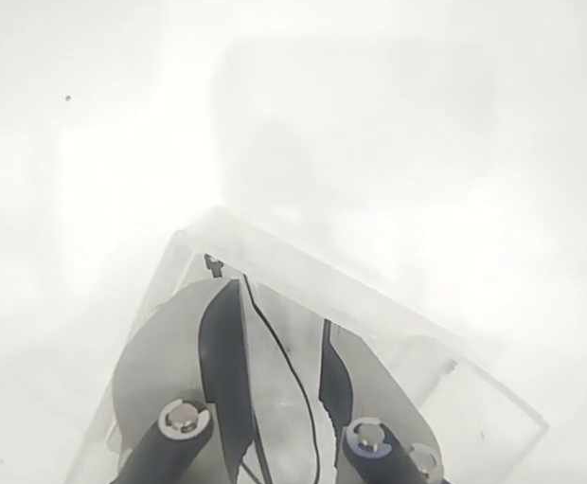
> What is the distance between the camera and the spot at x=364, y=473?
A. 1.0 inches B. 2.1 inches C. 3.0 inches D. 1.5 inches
C
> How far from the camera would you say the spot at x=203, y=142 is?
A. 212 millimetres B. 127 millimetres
B
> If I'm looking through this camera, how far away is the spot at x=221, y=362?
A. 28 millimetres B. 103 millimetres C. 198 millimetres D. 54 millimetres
B
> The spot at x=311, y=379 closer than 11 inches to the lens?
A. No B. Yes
B
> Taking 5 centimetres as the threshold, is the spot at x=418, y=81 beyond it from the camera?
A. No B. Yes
B
